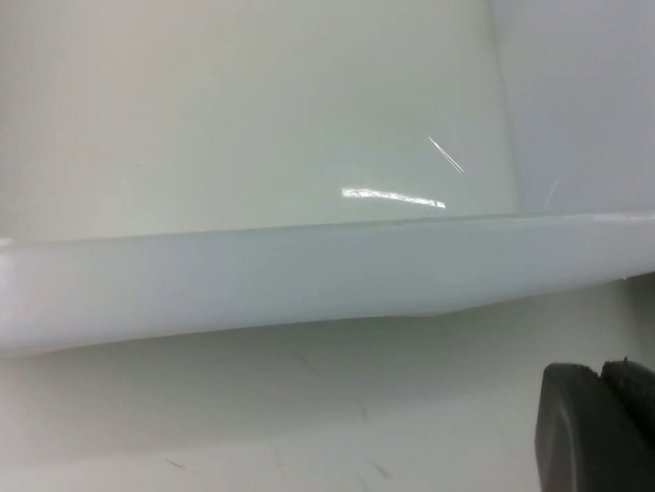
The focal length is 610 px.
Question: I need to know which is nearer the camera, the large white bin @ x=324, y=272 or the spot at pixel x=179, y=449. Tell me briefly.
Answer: It looks like the large white bin @ x=324, y=272 is nearer.

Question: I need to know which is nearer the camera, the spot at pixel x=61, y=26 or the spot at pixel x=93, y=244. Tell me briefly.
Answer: It looks like the spot at pixel x=93, y=244 is nearer.

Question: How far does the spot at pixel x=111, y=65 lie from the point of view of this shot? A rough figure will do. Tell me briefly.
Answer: About 341 mm.

